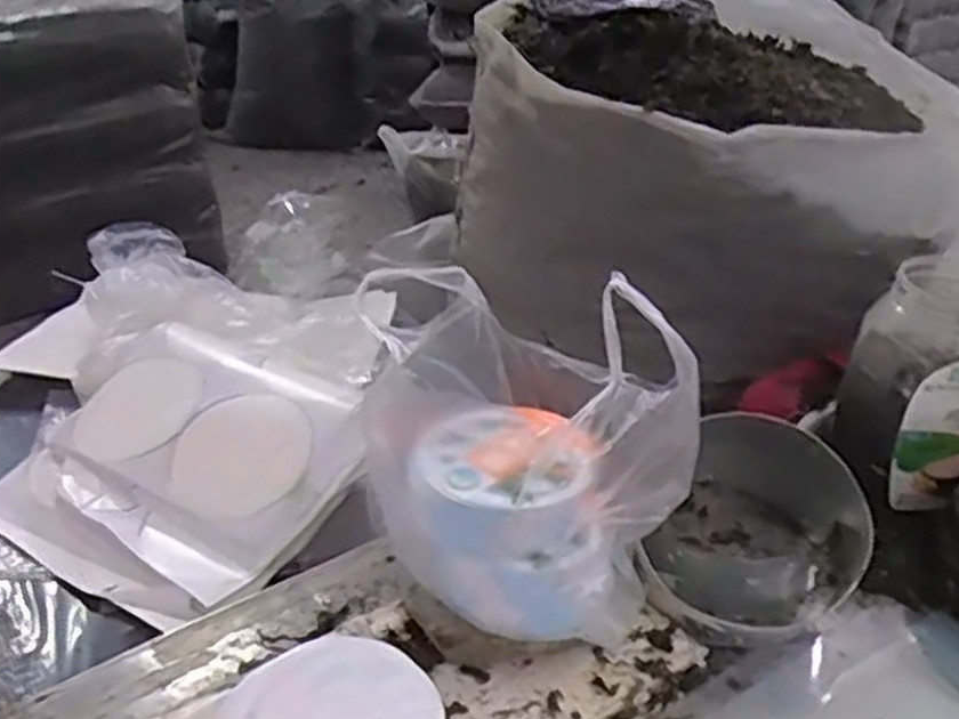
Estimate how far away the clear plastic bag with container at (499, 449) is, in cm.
63.0
